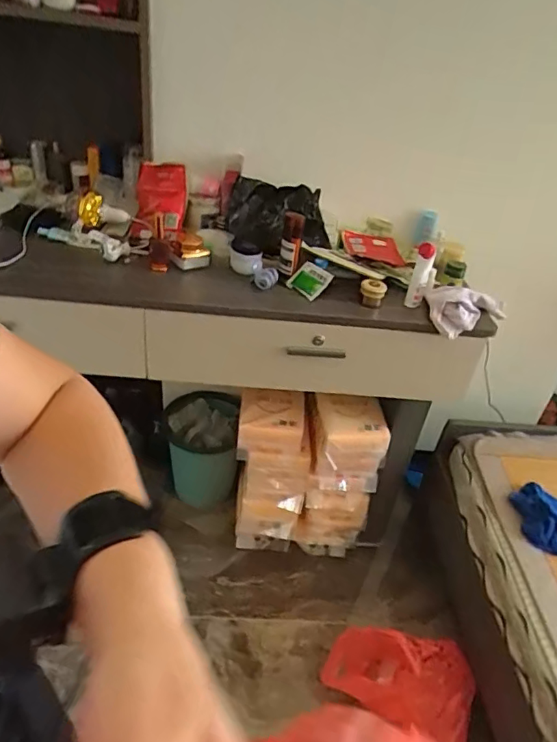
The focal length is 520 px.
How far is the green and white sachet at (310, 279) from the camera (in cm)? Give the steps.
Edges: (296, 271), (324, 290)
Actual size ≈ 7.0 cm
Size in pixels = √((324 - 296)² + (290 - 271)²) = 34 px
Distance = focal length · actual size / size in pixels = 520 · 7.0 / 34 = 107.1 cm
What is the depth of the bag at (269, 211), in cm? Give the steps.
Edges: (225, 219), (323, 219)
Actual size ≈ 21.0 cm
Size in pixels = 323 - 225 = 98 px
Distance = focal length · actual size / size in pixels = 520 · 21.0 / 98 = 111.4 cm
